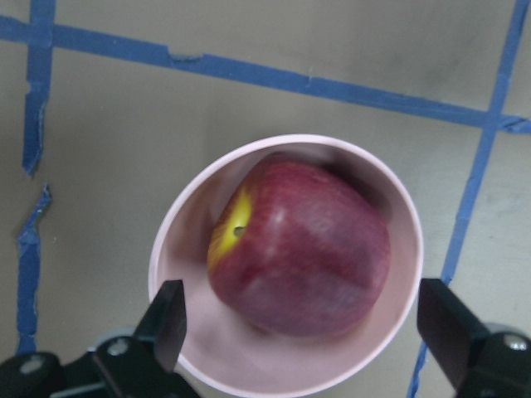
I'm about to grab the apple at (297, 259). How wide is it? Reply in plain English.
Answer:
Somewhere near 80 millimeters.
